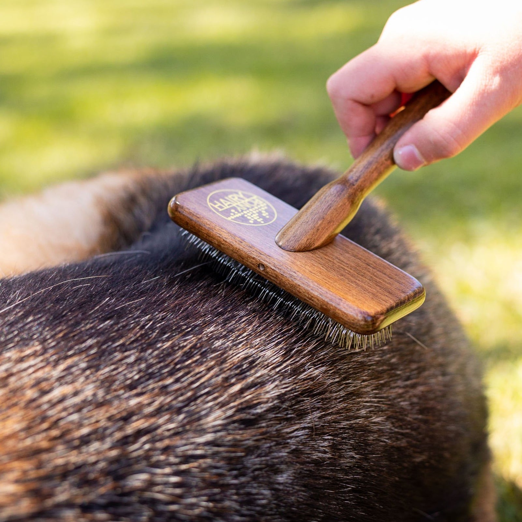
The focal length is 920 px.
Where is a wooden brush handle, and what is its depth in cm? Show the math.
Location: (355, 181)
Opposite edges: (291, 251), (442, 85)
Apparent size = √((442 - 291)² + (251 - 85)²) = 224 px
True size ≈ 9.8 cm
Depth = focal length · true size / apparent size = 920 · 9.8 / 224 = 40.2 cm
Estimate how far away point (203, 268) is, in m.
0.40
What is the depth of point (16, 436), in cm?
31.0
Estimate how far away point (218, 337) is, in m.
0.36
